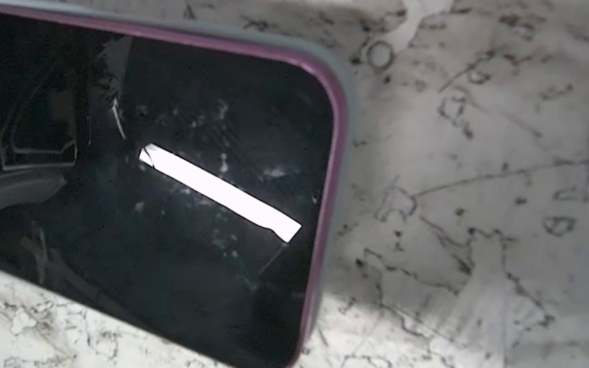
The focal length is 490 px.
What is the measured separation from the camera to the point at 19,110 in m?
0.115

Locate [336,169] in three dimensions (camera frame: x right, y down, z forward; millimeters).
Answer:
(7, -3, 98)

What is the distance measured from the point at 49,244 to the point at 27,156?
0.023 metres

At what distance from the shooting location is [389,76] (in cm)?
10.7

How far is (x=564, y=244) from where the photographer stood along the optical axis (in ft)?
0.359

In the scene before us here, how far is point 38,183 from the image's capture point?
4.72 inches

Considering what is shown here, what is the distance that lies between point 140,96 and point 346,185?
0.051 meters

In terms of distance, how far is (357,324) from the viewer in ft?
0.412

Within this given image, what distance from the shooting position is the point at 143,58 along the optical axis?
0.332 ft

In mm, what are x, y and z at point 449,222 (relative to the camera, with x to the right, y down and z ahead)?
(33, 8, 113)

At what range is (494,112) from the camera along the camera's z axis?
0.343 ft

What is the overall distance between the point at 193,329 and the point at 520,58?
8.9 cm

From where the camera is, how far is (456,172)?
0.110 meters

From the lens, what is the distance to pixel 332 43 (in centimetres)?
10.7

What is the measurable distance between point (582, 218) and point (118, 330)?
0.123 m

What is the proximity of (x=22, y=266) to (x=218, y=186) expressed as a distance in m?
0.069

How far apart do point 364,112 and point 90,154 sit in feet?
0.213

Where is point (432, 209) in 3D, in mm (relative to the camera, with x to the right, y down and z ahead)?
(29, 5, 113)
